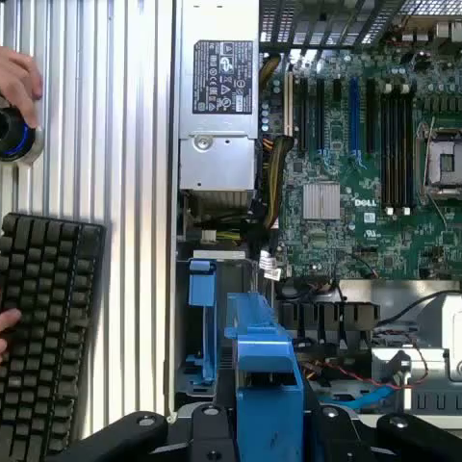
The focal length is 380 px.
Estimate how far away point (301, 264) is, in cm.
45.3
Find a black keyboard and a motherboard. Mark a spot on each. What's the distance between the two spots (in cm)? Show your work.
Black keyboard: at (49, 259), depth ≈ 44.3 cm
Motherboard: at (403, 185), depth ≈ 45.2 cm
Gap across the image ≈ 43.0 cm
Depth gap = 45.2 - 44.3 = 0.9 cm
Distance = √(gap across the image² + depth gap²) = √(43.0² + 0.9²) = 43.0 cm
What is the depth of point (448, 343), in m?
0.369
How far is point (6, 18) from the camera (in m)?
0.486
